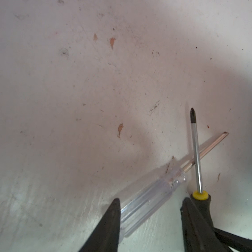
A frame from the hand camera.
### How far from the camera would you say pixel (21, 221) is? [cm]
~10.9cm

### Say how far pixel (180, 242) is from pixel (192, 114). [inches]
~4.6in

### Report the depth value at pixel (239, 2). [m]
~0.153m

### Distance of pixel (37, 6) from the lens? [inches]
~4.2in

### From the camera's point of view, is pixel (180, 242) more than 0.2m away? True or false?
False

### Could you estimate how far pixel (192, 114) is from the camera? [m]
~0.137m

